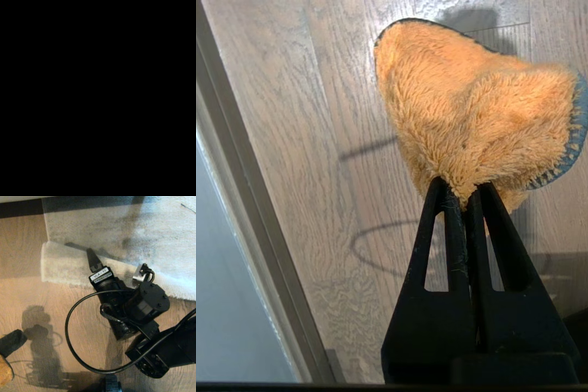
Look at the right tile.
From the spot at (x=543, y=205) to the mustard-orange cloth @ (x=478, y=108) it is 40 centimeters.
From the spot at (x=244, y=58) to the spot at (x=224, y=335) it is 33 centimeters.
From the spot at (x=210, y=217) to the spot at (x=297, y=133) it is 14 centimeters.
